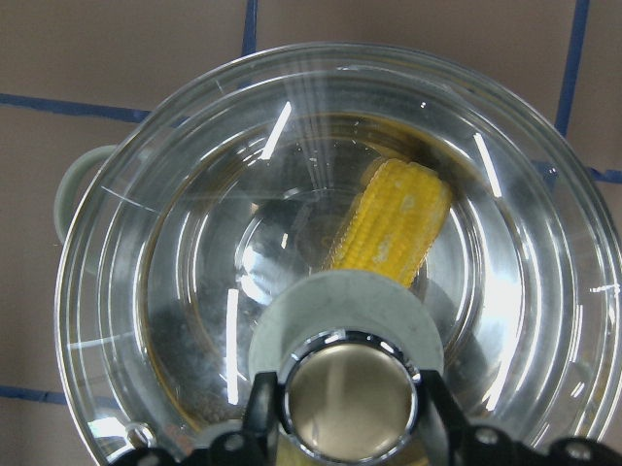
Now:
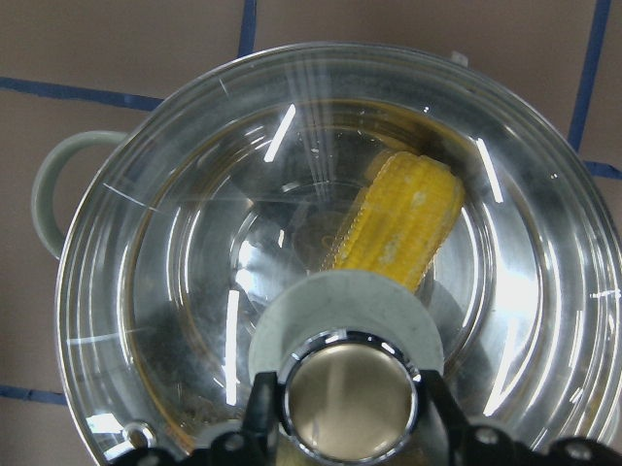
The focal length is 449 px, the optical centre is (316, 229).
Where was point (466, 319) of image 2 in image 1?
[458, 316]
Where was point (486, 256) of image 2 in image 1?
[475, 255]
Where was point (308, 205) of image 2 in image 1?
[308, 210]
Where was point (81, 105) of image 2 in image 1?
[93, 121]
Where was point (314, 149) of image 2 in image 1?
[312, 158]
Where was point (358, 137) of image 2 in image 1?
[352, 146]
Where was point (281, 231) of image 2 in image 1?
[284, 234]
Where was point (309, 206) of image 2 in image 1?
[309, 211]
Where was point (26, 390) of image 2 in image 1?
[42, 392]
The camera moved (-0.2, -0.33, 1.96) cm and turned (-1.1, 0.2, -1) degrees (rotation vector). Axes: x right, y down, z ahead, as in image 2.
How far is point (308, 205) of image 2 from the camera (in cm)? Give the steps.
Match in image 1: (308, 210)
Lens distortion: small
Corrected for the turn = (308, 210) rotated by (1.1, -0.2, 1) degrees = (307, 201)
Parallax in y = 201 - 205 = -4 px, too small to triangulate
Estimated depth ≈ 29.8 cm
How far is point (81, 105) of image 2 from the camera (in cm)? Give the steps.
Match in image 1: (93, 121)
Lens distortion: small
Corrected for the turn = (93, 121) rotated by (1.1, -0.2, 1) degrees = (92, 108)
Parallax in x = 92 - 81 = 11 px
Pixels from centre = 92 - 316 = -224 px
Depth = (focal length · move right - pixels from centre · move ahead) / parallax = (449 · (-0.2) - (-224) · 1.96) / 11 = (-89.8 - (-439.04)) / 11 = 349.24 / 11 = 31.7 cm
